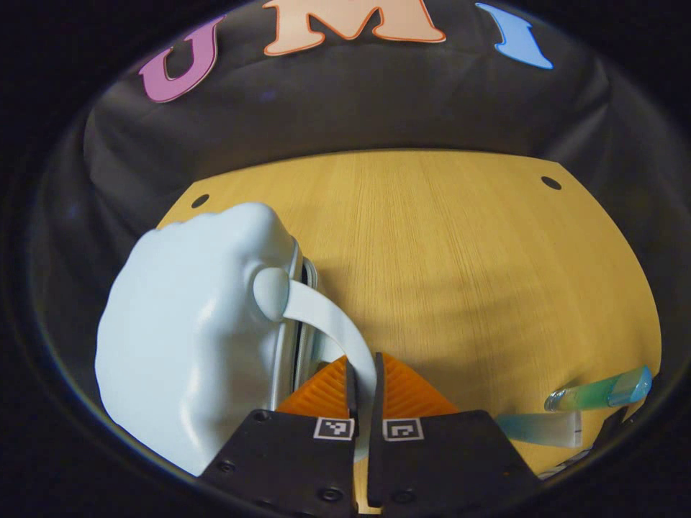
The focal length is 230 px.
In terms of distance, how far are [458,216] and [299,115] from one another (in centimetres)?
37.6

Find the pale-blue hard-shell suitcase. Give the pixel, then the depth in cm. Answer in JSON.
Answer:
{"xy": [191, 331], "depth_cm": 10.5}

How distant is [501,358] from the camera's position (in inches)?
6.59

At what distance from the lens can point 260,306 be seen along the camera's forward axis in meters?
0.130

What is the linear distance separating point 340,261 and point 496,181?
0.339 metres

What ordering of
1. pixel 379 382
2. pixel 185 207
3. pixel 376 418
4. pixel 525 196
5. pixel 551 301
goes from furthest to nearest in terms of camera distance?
pixel 185 207 > pixel 525 196 > pixel 551 301 > pixel 379 382 > pixel 376 418

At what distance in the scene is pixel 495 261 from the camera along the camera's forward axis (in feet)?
0.778

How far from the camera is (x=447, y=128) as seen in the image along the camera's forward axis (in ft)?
1.277

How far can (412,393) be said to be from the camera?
0.089 metres

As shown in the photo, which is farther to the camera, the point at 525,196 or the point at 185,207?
the point at 185,207

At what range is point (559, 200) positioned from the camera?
29.0 cm

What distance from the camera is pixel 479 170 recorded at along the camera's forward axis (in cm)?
36.9

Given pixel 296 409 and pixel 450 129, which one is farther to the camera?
pixel 450 129

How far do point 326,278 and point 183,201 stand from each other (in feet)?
1.690

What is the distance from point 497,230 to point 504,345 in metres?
0.180

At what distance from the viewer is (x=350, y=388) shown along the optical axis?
0.097 meters

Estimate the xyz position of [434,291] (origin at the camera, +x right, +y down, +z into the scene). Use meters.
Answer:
(0.094, 0.039, 0.229)

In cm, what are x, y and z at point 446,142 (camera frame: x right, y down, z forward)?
(22.0, -30.5, 42.2)
